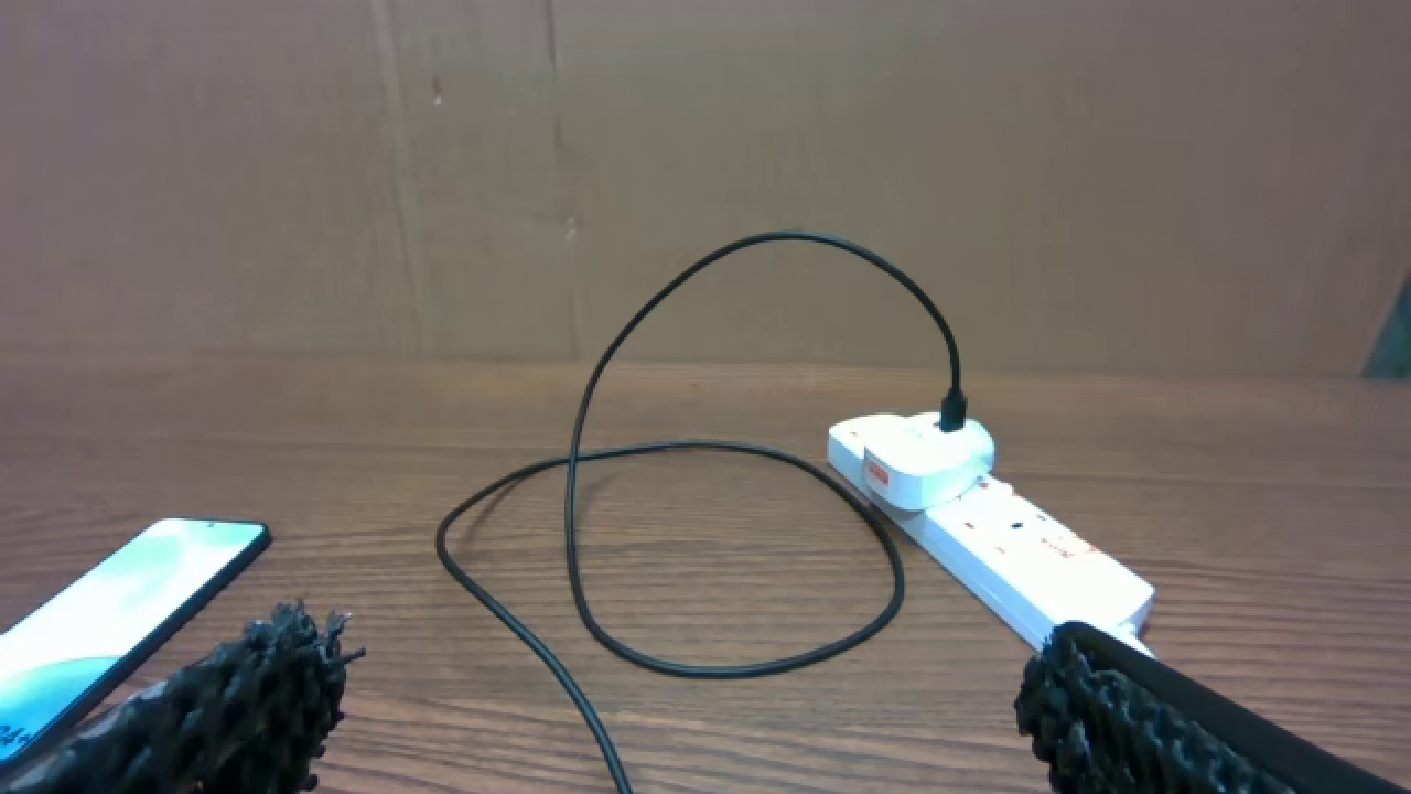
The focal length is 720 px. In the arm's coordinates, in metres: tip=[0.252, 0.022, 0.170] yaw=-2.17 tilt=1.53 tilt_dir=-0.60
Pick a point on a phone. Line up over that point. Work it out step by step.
Phone: at (91, 636)
Where the gripper would land: below the image
Offset right in the image ≈ -0.294 m
Offset up in the image ≈ 0.181 m
Image right, in the arm's axes = (cos(yaw), sin(yaw)) = (cos(-2.17), sin(-2.17)) = (-0.564, -0.826)
Image up, in the arm's axes = (-sin(yaw), cos(yaw)) = (0.826, -0.564)
Move = offset right × image right + offset up × image up = -0.294 × (-0.564, -0.826) + 0.181 × (0.826, -0.564) = (0.315, 0.141) m
New position = tip + move = (0.252, 0.022) + (0.315, 0.141) = (0.567, 0.163) m
Distance to move = √(0.315² + 0.141²) = 0.345 m
Lined up to begin with (within 0.02 m)? 0.345 ≥ 0.02, so no
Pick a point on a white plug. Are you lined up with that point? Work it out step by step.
White plug: at (1030, 570)
Where the gripper would land: below the image
Offset right in the image ≈ 0.156 m
Offset up in the image ≈ 0.200 m
Image right, in the arm's axes = (cos(yaw), sin(yaw)) = (cos(-2.17), sin(-2.17)) = (-0.564, -0.826)
Image up, in the arm's axes = (-sin(yaw), cos(yaw)) = (0.826, -0.564)
Move = offset right × image right + offset up × image up = 0.156 × (-0.564, -0.826) + 0.200 × (0.826, -0.564) = (0.077, -0.242) m
New position = tip + move = (0.252, 0.022) + (0.077, -0.242) = (0.329, -0.220) m
Distance to move = √(0.077² + (-0.242)²) = 0.254 m
Lined up (within 0.02 m)? 0.254 ≥ 0.02, so no
